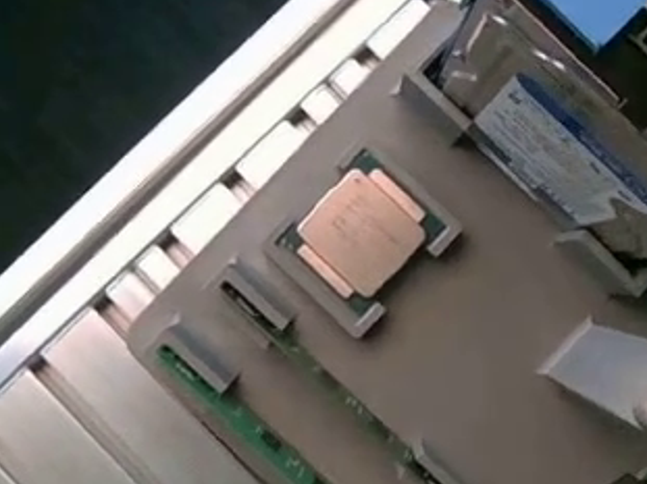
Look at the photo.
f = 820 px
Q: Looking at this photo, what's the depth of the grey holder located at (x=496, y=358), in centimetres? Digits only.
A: 35.0
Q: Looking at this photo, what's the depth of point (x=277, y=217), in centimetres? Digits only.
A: 35.6
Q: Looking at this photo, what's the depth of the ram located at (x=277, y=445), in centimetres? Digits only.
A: 34.2
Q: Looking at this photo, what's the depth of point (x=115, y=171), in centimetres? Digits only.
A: 36.7
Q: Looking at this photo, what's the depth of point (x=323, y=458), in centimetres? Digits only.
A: 35.2
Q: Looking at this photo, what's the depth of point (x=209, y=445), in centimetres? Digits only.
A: 36.0
